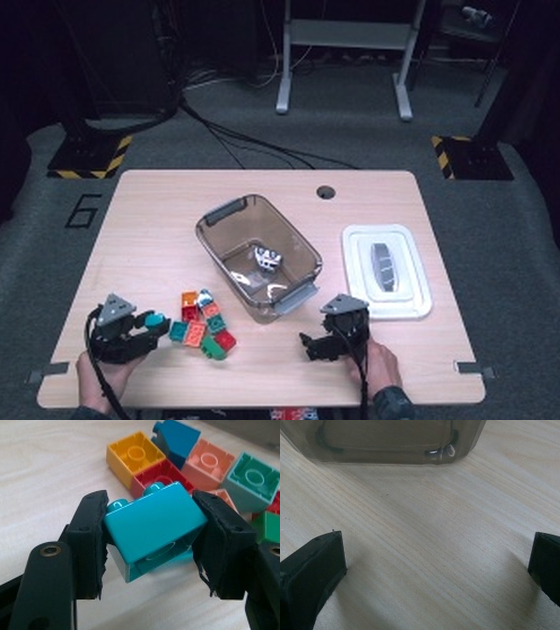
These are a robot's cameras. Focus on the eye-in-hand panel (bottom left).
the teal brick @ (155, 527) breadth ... 3.5 centimeters
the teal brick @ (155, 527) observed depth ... 8.9 centimeters
